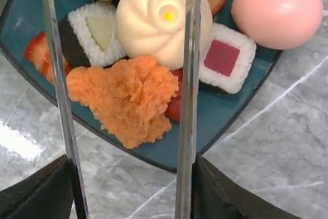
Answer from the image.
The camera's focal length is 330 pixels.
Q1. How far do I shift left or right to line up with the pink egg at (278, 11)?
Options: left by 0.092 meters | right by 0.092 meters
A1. right by 0.092 meters

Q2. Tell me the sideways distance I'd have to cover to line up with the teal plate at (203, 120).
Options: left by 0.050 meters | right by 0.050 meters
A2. right by 0.050 meters

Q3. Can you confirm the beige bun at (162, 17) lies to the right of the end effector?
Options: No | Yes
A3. Yes

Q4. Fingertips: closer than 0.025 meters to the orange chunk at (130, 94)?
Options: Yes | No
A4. No

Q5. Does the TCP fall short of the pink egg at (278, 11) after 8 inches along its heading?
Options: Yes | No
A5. No

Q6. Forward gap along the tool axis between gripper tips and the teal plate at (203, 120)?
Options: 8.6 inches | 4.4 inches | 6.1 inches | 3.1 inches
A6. 3.1 inches

